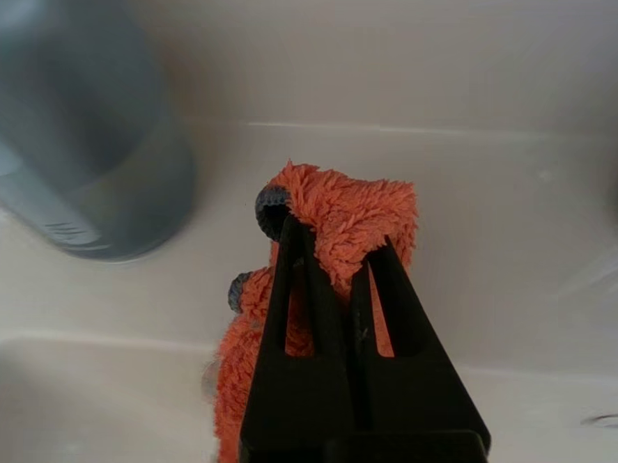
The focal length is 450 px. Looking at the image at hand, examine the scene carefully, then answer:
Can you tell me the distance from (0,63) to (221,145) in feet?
0.43

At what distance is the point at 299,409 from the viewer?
73mm

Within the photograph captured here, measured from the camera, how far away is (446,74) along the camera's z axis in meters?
0.22

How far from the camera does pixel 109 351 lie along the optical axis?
0.21 m

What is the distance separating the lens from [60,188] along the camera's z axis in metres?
0.16

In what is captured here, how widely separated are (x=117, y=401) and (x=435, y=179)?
0.673ft

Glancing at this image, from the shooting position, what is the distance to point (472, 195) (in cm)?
23.0

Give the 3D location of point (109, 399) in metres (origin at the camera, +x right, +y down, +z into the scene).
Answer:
(-0.106, 0.089, 0.233)

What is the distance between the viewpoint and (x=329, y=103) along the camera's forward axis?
239 mm

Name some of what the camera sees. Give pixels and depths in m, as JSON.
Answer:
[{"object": "small orange-red towel", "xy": [354, 212], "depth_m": 0.119}, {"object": "counter", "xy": [472, 225], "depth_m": 0.222}]

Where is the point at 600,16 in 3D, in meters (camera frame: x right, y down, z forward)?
(0.122, -0.091, 0.195)

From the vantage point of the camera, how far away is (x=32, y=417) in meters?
0.20

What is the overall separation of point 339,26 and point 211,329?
0.490 ft

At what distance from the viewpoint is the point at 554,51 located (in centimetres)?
20.8

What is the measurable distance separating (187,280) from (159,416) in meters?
0.09
